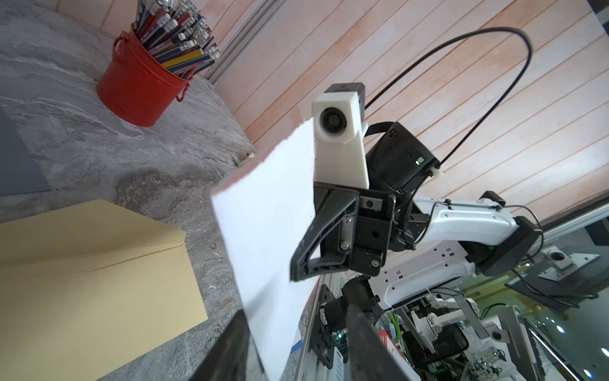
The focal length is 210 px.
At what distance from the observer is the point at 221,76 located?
30.03 inches

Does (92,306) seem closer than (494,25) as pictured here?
Yes

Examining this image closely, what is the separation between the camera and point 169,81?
1.070 feet

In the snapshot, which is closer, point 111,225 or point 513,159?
point 111,225

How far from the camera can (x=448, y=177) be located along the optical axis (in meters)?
0.680

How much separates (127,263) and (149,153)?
0.598 feet

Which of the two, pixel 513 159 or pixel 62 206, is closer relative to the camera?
pixel 62 206

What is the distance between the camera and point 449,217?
309 mm

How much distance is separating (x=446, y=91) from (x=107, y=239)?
32.67 inches

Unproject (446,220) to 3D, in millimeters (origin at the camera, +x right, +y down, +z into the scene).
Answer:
(211, 35, 305)

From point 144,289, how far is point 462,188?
831 mm

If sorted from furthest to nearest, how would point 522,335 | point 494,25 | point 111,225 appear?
1. point 522,335
2. point 494,25
3. point 111,225

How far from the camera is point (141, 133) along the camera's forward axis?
0.363 meters

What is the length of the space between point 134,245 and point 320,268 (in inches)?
9.61

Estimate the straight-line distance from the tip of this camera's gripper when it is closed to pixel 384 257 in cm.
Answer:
11.6

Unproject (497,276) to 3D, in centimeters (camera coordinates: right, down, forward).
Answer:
(35.4, 13.5, 37.9)

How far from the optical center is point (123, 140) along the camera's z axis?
32.6 centimetres

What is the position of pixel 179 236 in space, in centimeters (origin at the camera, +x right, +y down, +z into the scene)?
(-17.6, 5.8, 31.5)

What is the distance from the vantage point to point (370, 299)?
1.481 feet

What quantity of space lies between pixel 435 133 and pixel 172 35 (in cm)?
70.3

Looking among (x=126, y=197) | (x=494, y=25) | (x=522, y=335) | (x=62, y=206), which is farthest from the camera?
(x=522, y=335)

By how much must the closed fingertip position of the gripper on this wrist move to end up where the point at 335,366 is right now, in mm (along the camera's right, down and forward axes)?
(77, 293, 361)

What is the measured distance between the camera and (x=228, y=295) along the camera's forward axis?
13.17 inches

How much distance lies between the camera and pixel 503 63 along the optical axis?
0.588m

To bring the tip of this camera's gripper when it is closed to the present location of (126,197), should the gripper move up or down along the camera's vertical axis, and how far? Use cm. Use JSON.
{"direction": "up", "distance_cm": 4.6}

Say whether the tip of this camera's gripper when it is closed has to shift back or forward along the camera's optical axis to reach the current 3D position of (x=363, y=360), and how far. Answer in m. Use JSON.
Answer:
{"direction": "back", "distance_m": 0.025}

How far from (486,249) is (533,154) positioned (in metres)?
0.470
